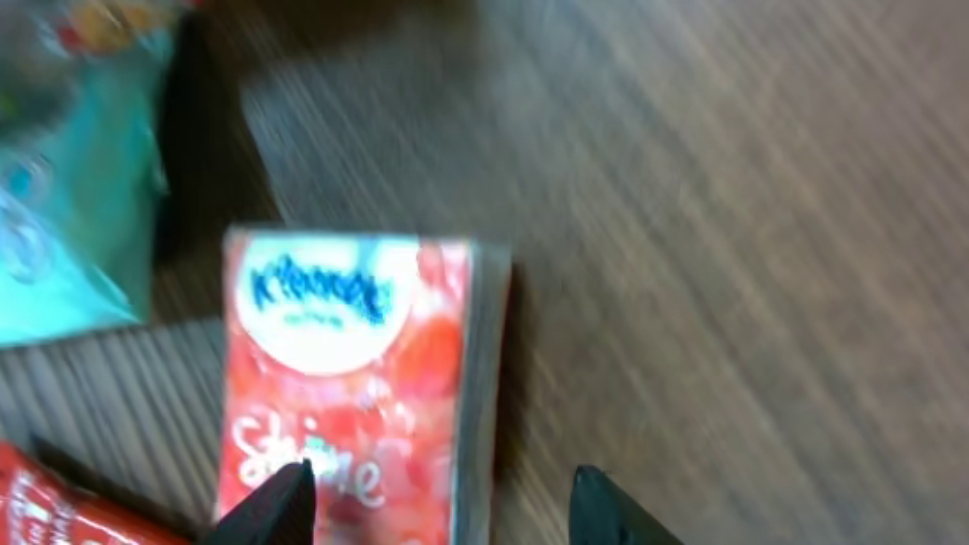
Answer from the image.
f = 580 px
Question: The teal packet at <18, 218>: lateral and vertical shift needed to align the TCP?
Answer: left by 3.5in, up by 1.3in

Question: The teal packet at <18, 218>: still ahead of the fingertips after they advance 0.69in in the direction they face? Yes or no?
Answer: yes

